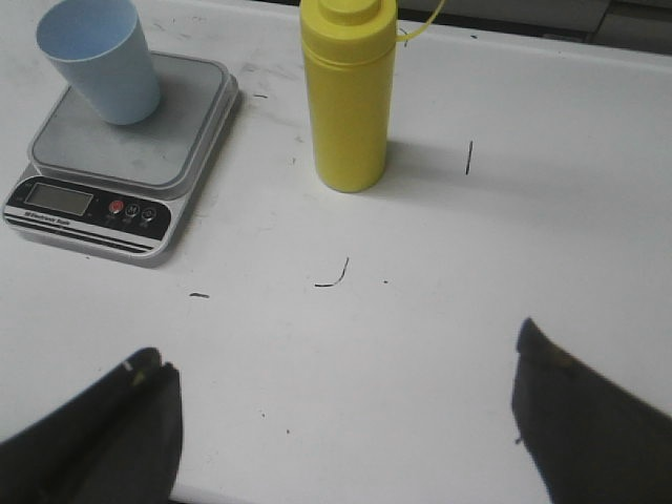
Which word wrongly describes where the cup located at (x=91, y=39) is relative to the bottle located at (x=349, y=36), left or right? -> right
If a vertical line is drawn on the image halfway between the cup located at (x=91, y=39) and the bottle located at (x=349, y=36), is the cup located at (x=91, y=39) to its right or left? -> left
